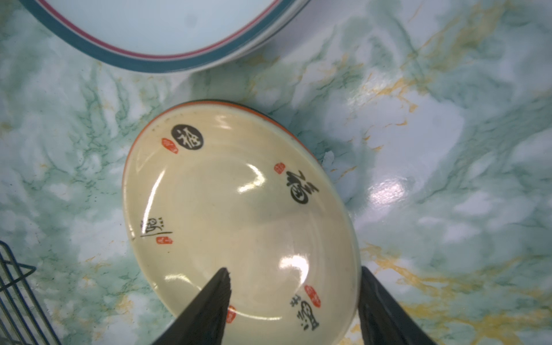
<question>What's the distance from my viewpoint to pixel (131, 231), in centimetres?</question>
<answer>The depth is 13.4 centimetres.</answer>
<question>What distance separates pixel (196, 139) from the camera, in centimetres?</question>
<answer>Maybe 11.0 centimetres.</answer>
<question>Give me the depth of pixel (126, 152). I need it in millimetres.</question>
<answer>It's roughly 150 millimetres from the lens.</answer>
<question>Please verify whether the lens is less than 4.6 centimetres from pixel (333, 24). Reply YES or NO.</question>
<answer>NO.</answer>
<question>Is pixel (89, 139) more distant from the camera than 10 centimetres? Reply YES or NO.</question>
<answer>YES.</answer>
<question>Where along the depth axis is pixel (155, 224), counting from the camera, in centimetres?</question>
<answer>13.6 centimetres from the camera.</answer>
